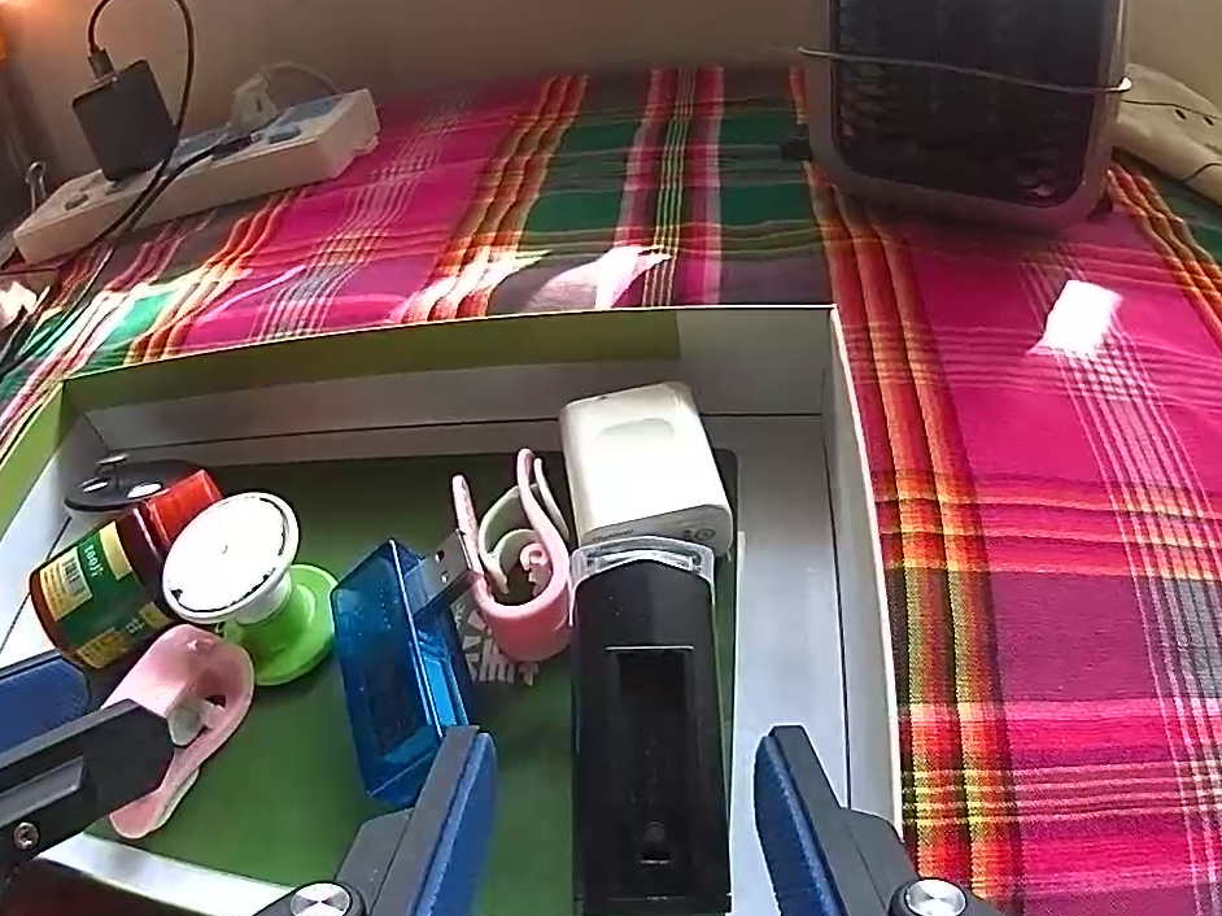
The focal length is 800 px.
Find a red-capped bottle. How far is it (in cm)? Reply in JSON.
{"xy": [117, 562], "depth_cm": 16.5}
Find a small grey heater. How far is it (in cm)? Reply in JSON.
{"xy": [967, 56], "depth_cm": 21.2}
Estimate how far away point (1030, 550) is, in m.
0.172
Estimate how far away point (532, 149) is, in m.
0.346
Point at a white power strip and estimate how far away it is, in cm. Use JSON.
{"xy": [193, 178], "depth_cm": 36.1}
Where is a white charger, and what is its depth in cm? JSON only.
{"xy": [644, 463], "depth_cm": 17.2}
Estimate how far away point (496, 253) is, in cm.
28.2
